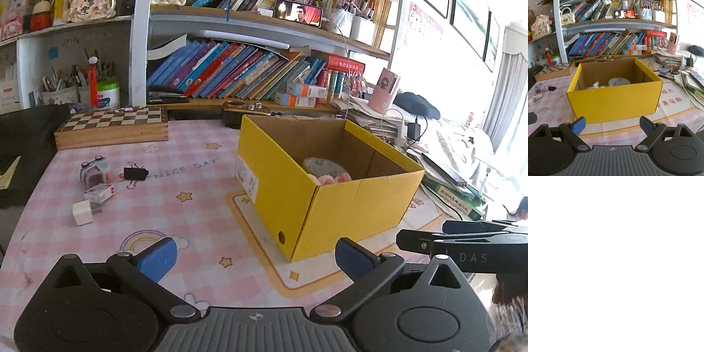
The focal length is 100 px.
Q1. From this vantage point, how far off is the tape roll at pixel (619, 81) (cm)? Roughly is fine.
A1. 42 cm.

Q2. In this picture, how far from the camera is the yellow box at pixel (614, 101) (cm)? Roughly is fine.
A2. 24 cm.

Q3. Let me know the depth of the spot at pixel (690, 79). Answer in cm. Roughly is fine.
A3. 40 cm.

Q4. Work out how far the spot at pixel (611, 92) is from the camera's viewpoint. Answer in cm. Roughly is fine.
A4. 23 cm.

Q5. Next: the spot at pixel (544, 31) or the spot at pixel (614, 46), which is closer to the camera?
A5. The spot at pixel (544, 31).

